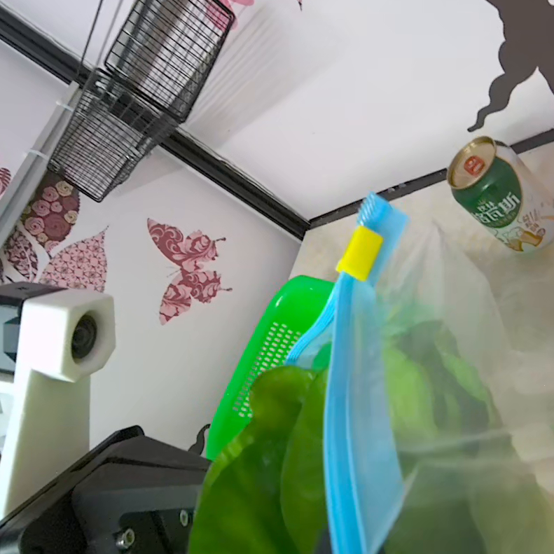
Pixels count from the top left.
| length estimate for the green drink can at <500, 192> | 12 centimetres |
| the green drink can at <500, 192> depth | 42 centimetres |
